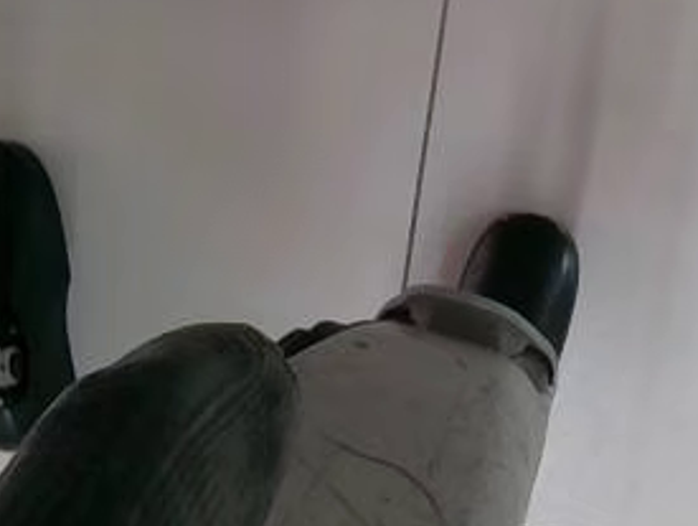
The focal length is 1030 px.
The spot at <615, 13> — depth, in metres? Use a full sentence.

In camera coordinates, the spot at <615, 13> has a depth of 0.575m.

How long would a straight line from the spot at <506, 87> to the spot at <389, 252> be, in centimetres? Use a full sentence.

Going straight from the spot at <506, 87> to the spot at <389, 252> covers 12.1cm.

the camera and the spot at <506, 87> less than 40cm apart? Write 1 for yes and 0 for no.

0

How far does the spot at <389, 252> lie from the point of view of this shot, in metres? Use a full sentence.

From where the picture was taken, the spot at <389, 252> is about 0.619m away.

